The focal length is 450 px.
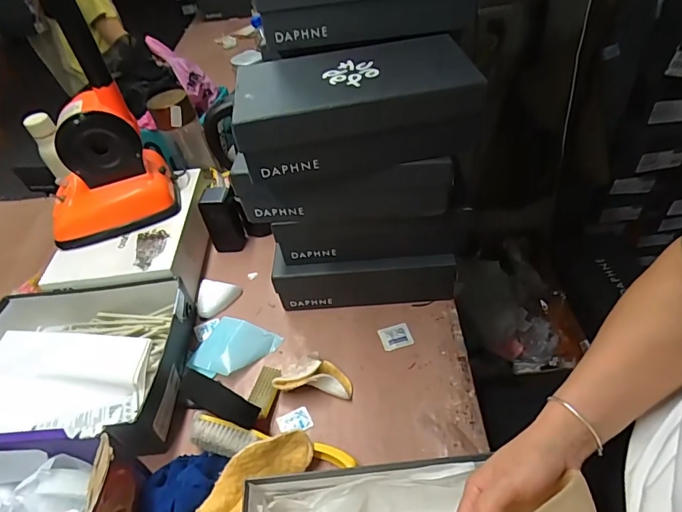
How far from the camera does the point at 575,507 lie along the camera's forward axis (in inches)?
13.28

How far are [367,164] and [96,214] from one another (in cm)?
51.0

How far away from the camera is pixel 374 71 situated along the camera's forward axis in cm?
55.5

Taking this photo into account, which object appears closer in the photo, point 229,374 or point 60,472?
point 60,472

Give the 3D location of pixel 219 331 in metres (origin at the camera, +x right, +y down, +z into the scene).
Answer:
(-0.204, 0.127, 0.752)

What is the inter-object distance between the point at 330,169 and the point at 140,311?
456mm

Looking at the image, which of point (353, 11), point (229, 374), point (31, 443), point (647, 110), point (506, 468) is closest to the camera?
point (506, 468)

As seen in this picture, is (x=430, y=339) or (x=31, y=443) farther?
(x=430, y=339)

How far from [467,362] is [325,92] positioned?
1.429 feet

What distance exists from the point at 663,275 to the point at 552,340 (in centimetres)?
67.9

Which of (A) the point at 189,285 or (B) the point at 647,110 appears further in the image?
(B) the point at 647,110

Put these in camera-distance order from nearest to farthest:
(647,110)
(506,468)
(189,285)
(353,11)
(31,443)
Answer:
(506,468), (31,443), (353,11), (189,285), (647,110)

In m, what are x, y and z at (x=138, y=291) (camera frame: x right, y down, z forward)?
(-0.338, 0.060, 0.750)

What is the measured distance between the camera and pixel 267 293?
31.49 inches

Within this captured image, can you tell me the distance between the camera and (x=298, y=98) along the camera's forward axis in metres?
0.514

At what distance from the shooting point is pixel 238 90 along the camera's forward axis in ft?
1.811

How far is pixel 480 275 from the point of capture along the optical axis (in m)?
1.113

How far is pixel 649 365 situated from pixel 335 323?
467 mm

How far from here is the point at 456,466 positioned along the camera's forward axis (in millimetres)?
497

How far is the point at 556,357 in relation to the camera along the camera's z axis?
99.9 centimetres

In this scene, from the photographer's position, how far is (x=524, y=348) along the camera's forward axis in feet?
3.393

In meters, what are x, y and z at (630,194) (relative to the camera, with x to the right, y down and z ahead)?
(0.713, -0.151, 1.085)

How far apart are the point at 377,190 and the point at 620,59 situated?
2.291 ft
